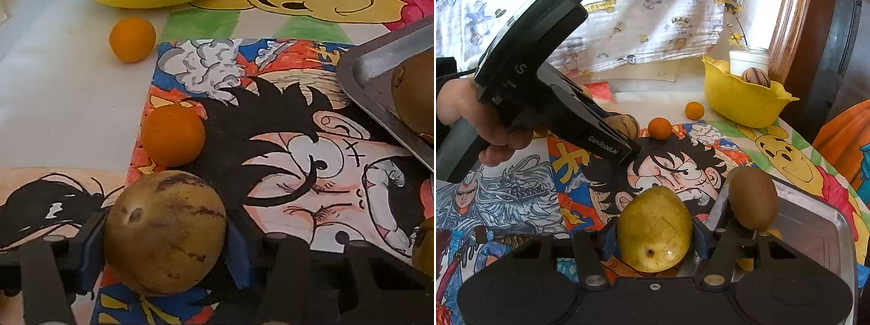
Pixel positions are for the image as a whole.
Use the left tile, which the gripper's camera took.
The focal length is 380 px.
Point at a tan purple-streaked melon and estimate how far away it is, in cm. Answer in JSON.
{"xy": [165, 233], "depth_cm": 11.9}
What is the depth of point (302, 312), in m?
0.062
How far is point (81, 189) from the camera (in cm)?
19.5
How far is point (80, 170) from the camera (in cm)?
20.5
